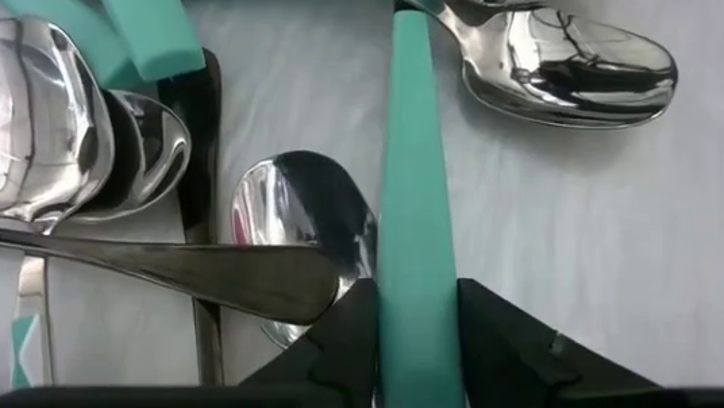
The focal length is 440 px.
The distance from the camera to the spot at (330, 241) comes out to 10 centimetres.
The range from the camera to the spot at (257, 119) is 13 centimetres.
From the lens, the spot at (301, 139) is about 12 centimetres away.
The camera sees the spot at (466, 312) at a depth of 9 centimetres.
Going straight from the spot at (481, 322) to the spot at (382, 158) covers 5 centimetres.
